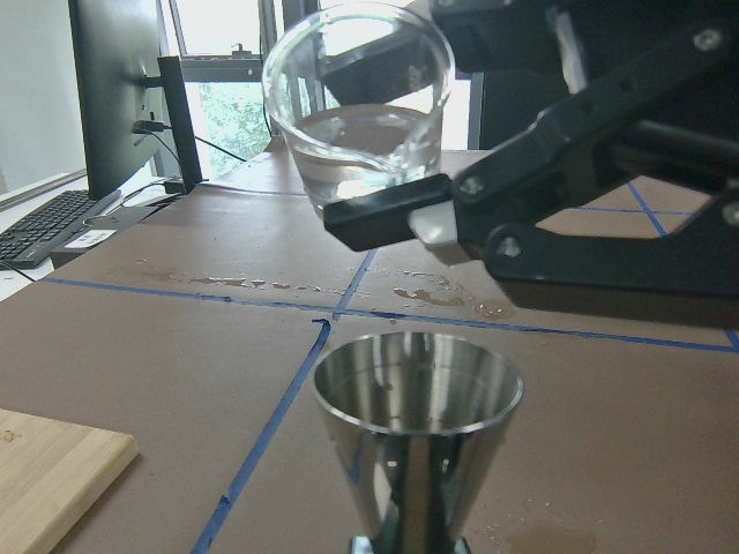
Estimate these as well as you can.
As for the spot at (397,474) and the spot at (328,128), the farther away is the spot at (397,474).
When the spot at (651,402) and the spot at (493,55) are compared by camera distance, the farther is the spot at (651,402).
The spot at (80,420) appears at a camera distance of 17 inches.
The spot at (432,246) sits 6 inches from the camera.
The spot at (385,92) is at a depth of 6 inches.
From the spot at (385,92) to the spot at (80,420) it is 16 inches.
